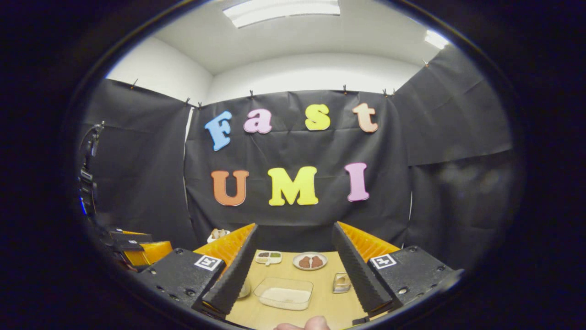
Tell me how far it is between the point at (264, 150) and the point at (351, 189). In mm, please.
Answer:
~726 millimeters
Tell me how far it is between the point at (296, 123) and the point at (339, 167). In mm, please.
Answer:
~498 millimeters
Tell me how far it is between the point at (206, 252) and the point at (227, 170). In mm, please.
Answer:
~1072 millimeters
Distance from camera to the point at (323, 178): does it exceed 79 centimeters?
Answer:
yes
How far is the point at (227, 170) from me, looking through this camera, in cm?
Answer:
~105 centimeters
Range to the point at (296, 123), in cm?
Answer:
~111 centimeters
